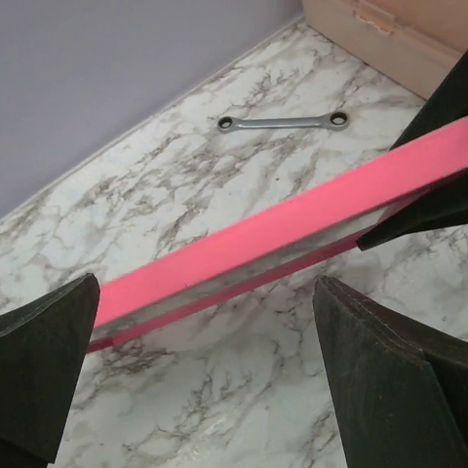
Query: How far is it, along the gripper's heading, from the fingertips to the pink bar seen at (x=391, y=179), in meters? Round it.
Result: The pink bar seen at (x=391, y=179) is 0.04 metres ahead.
Query: Could you work out how far sideways the hand needs to shift to line up with the pink bar seen at (x=391, y=179), in meters? Round it.
Result: Looks like 0.08 metres to the right.
